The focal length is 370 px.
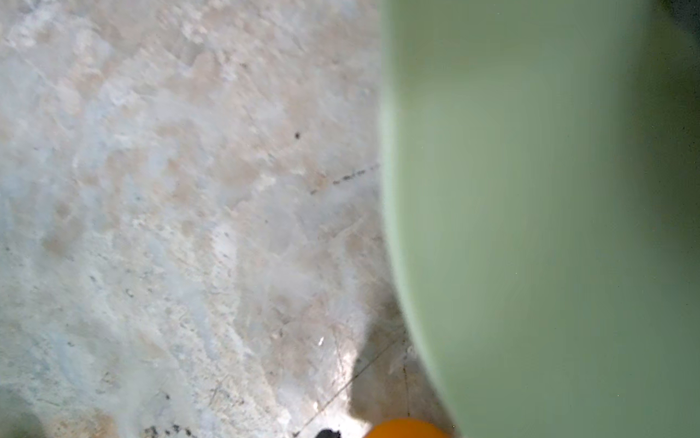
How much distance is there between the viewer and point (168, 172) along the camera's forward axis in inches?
4.26

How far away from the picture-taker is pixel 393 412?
0.329ft

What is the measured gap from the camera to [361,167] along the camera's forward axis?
0.301 ft

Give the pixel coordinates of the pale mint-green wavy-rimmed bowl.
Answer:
(555,201)

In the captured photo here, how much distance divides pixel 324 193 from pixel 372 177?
0.043 feet

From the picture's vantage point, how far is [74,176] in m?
0.118

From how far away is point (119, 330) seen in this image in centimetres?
12.3

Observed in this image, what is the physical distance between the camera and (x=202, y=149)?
0.341 ft

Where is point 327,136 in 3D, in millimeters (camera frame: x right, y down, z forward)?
(-4, -19, 93)

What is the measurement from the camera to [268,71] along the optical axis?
95mm

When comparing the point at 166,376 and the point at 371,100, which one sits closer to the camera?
the point at 371,100

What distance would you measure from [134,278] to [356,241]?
6.8cm

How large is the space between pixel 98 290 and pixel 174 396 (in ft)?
0.121

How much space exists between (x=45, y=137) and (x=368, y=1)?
0.095 meters

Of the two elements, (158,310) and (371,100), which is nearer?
(371,100)

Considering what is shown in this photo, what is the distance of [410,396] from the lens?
9.8 cm

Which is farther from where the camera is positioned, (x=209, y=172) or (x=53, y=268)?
(x=53, y=268)

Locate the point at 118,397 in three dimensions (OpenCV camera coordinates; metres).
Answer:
(-0.071, 0.053, 0.129)
